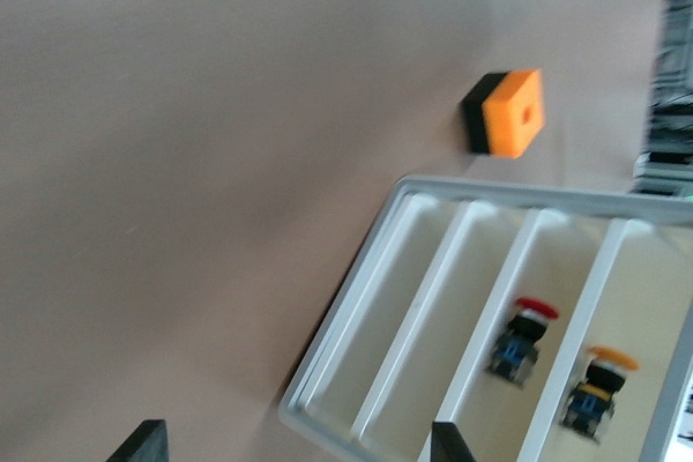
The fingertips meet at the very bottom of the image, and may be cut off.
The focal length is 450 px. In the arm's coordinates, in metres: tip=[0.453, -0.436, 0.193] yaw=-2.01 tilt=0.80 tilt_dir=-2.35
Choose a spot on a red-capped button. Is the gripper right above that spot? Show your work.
Red-capped button: pixel (523, 336)
Going straight down, the gripper lands at: (103, 303)
Error right in the picture ~ 0.292 m
Error up in the picture ~ -0.071 m
Picture right, in the arm's axes = (cos(yaw), sin(yaw)) = (cos(-2.01), sin(-2.01)) = (-0.425, -0.905)
Picture up, in the arm's axes = (-sin(yaw), cos(yaw)) = (0.905, -0.425)
Move = error right * picture right + error up * picture up = 0.292 * (-0.425, -0.905) + (-0.071) * (0.905, -0.425) = (-0.188, -0.234) m
New position = tip + move = (0.453, -0.436) + (-0.188, -0.234) = (0.265, -0.670) m
Length of the move = sqrt((-0.188)**2 + (-0.234)**2) = 0.300 m
Lined up (within 0.02 m)? 0.300 >= 0.02, so no
